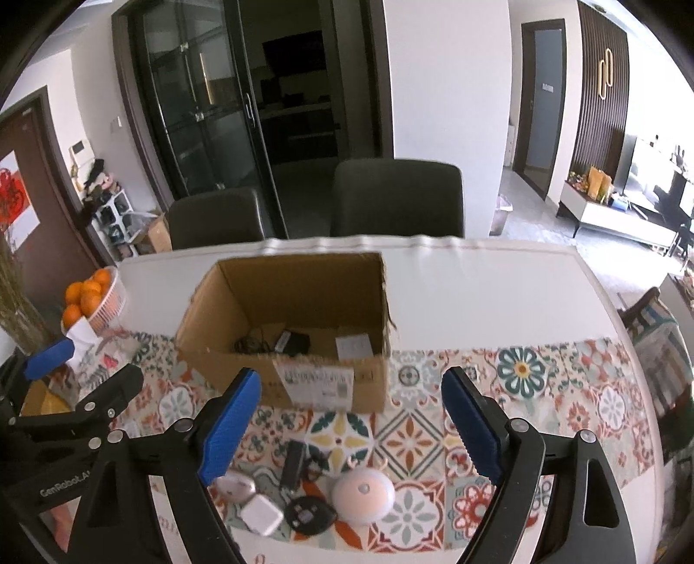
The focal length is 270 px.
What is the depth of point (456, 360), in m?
0.373
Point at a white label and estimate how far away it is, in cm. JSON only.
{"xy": [319, 381], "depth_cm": 25.2}
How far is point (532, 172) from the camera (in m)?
2.605
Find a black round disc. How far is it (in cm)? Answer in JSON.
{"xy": [308, 515], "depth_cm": 22.4}
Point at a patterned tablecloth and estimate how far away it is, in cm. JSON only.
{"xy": [542, 391], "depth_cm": 31.2}
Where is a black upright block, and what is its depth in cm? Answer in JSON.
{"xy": [292, 463], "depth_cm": 26.9}
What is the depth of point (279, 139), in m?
2.809
